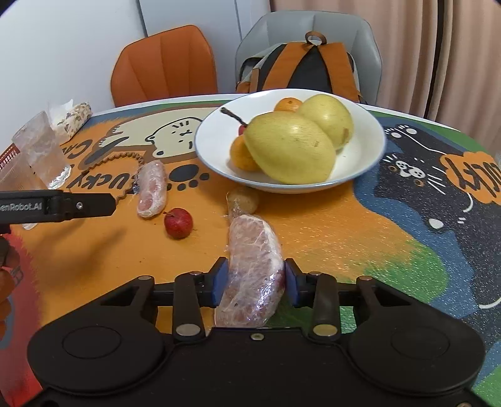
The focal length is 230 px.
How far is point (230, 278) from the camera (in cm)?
12.6
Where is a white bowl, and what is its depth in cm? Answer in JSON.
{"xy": [216, 133], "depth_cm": 26.7}
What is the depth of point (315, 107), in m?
0.209
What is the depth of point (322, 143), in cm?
17.8
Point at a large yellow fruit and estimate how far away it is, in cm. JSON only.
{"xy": [289, 147], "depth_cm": 17.2}
